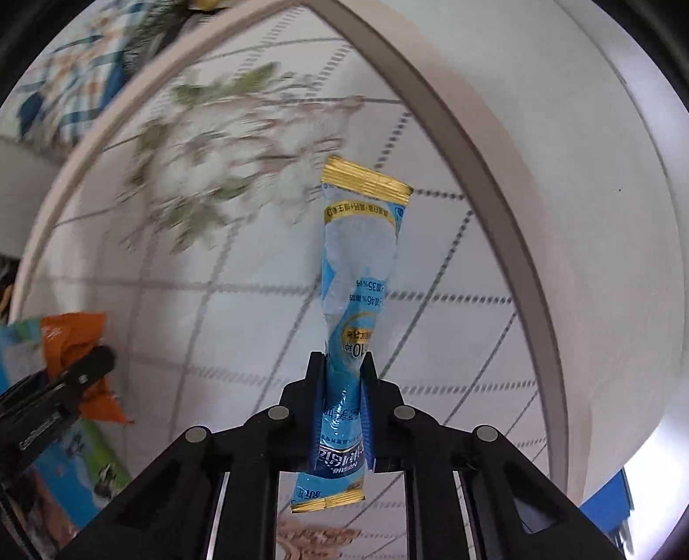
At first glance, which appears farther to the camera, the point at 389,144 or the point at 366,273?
the point at 389,144

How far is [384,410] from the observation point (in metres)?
0.077

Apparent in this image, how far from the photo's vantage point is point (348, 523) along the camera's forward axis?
0.152m

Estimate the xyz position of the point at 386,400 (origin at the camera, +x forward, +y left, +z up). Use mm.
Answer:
(81, -14, -39)

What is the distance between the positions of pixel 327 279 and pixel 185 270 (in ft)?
0.312

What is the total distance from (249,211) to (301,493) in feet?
0.459

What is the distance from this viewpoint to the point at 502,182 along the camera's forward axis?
0.398 ft

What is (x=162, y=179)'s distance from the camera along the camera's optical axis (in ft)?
0.419

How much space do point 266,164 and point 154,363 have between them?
14.4 cm

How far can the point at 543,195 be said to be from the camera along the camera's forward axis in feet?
0.392

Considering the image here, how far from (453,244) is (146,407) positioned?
0.234 meters

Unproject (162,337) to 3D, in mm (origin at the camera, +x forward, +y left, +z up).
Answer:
(139, 114, -35)

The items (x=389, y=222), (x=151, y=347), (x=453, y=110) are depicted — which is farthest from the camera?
(x=151, y=347)

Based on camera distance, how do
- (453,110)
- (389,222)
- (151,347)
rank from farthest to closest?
(151,347) > (453,110) > (389,222)

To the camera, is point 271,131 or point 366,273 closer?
point 366,273

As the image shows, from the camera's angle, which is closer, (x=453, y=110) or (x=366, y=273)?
(x=366, y=273)

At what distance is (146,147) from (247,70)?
0.265 ft

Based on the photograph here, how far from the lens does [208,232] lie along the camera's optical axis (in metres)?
0.130

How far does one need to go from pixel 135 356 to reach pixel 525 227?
0.260 meters

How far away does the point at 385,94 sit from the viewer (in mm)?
119

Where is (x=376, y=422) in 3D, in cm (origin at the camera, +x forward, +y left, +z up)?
(7.1, -1.0, -4.2)

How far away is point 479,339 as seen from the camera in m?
0.131

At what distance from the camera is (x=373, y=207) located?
85mm
